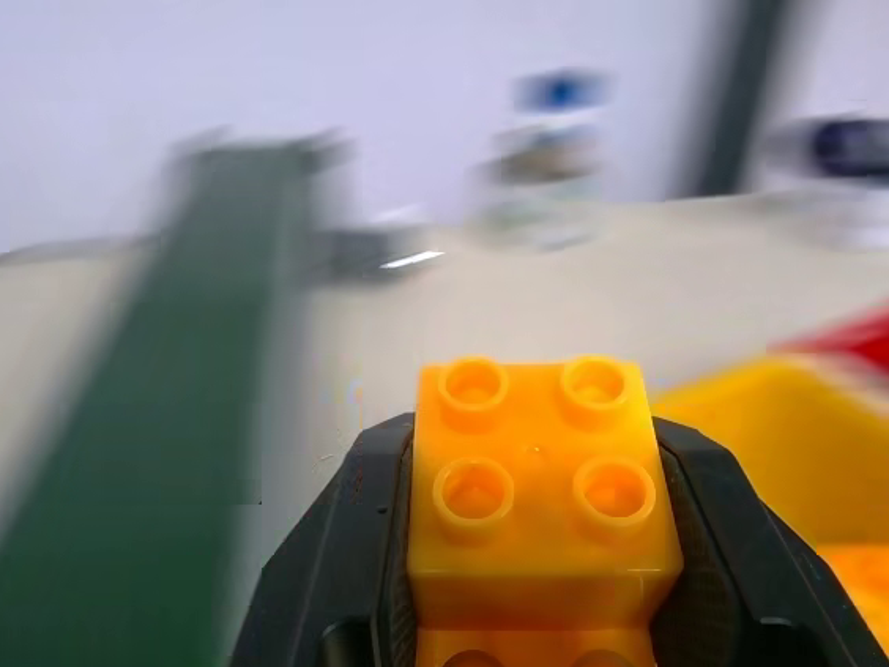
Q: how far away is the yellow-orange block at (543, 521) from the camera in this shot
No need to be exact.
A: Estimated at 7cm.
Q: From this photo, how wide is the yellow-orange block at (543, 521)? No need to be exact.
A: It's about 3cm across.
